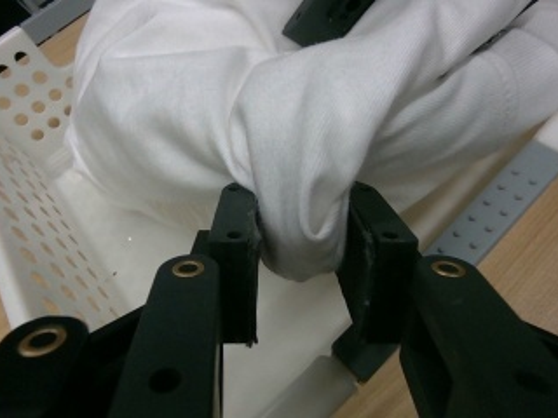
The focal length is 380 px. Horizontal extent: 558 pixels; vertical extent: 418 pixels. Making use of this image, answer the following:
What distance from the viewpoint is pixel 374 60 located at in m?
0.078

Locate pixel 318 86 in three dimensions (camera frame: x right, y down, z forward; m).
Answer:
(0.008, -0.026, 0.079)

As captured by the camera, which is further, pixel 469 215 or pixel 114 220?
pixel 114 220

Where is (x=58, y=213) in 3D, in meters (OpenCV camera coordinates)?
(-0.135, 0.003, 0.226)

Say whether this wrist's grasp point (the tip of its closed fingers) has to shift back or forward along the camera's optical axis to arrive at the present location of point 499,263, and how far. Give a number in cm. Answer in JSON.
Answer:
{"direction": "forward", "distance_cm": 5.9}

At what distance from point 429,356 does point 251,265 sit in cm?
3.7

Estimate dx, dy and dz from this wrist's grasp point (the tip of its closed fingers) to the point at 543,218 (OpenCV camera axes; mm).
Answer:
(115, 2, 65)

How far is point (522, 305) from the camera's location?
16.0 cm

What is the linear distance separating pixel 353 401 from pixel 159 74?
0.143 meters

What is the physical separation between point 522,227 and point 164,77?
0.550ft

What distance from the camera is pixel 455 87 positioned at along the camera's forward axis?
8.6cm

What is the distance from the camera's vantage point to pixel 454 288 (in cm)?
6.6

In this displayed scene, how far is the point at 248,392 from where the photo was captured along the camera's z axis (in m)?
0.169

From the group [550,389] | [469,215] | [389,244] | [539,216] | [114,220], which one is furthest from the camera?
[114,220]

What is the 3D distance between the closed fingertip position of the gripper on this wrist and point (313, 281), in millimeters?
86

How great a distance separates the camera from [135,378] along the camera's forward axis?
4.7 cm

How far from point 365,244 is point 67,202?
0.805ft

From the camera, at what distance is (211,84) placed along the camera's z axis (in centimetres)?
9.4

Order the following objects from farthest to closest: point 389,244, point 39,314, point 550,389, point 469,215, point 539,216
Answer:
point 539,216
point 39,314
point 469,215
point 389,244
point 550,389

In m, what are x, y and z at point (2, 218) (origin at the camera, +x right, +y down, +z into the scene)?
(-0.118, 0.004, 0.156)

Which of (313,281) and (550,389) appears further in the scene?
(313,281)

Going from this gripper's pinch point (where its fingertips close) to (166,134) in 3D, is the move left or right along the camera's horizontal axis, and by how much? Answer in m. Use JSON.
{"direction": "left", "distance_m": 0.037}

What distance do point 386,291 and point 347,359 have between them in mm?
20

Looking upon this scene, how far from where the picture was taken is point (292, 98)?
0.266 feet

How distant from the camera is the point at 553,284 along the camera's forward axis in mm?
161

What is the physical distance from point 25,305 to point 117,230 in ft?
0.377

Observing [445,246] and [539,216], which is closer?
[445,246]
